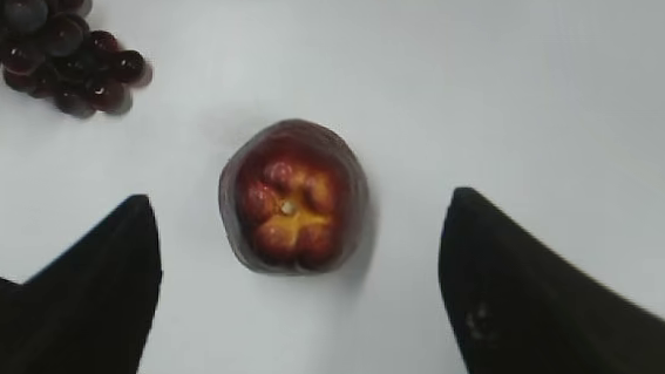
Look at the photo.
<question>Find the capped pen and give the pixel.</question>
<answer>I can't answer that: there isn't a capped pen in the photo.</answer>
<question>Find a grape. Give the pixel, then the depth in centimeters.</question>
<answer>x=18, y=6, 24.6 centimeters</answer>
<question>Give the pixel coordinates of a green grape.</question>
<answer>I don't see the green grape anywhere in the frame.</answer>
